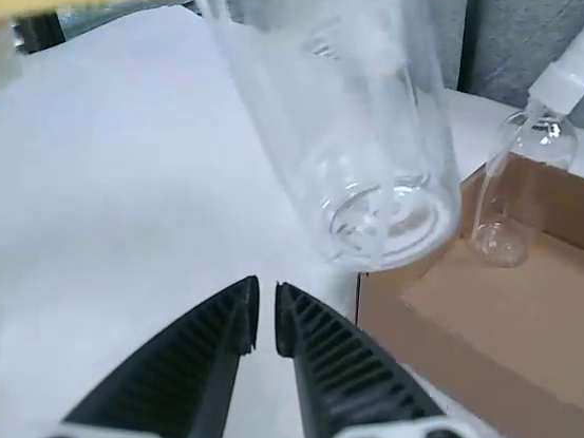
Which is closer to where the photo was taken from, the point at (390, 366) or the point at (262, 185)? point at (390, 366)
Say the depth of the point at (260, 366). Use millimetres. 264
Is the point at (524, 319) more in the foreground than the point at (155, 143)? yes
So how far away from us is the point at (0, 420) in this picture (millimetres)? 242
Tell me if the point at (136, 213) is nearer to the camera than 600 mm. yes
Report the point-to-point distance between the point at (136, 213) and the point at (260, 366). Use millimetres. 164
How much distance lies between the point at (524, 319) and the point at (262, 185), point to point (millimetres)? 212
